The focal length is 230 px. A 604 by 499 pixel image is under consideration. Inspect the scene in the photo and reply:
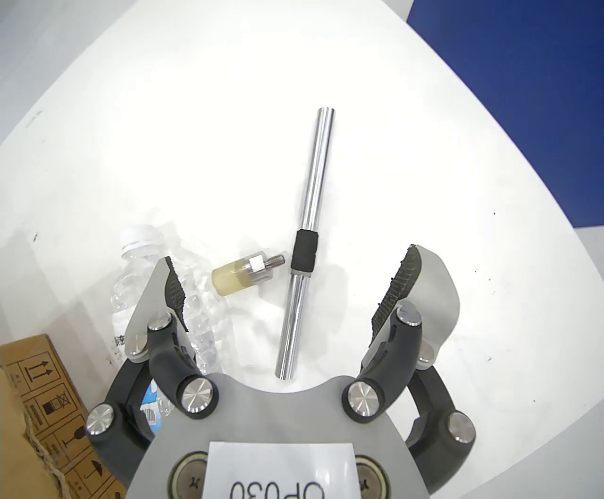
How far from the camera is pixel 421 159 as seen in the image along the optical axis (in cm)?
18.4

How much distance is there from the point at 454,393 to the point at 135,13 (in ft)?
1.628

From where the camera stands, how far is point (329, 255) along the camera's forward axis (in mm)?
194

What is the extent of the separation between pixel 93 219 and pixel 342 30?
0.307 metres

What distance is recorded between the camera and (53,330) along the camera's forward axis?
233 millimetres

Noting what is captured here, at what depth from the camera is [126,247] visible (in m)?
0.184

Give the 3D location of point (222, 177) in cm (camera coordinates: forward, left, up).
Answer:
(21.1, 6.1, 6.0)

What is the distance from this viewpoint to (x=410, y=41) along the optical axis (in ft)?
0.620

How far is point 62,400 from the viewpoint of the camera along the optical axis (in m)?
0.210

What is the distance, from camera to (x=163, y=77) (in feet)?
0.731

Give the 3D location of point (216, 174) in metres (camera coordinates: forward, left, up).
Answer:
(0.211, 0.066, 0.063)

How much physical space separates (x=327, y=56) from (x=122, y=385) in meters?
0.267

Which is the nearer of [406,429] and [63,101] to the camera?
[406,429]

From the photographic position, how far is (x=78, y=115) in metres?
0.237

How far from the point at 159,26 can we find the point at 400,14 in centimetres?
24.8

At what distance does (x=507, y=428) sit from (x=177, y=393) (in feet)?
0.881

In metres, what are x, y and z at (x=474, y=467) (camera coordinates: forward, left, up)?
(0.168, -0.165, -0.195)

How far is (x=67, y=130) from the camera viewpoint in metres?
0.238

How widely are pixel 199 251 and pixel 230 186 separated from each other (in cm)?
6.5
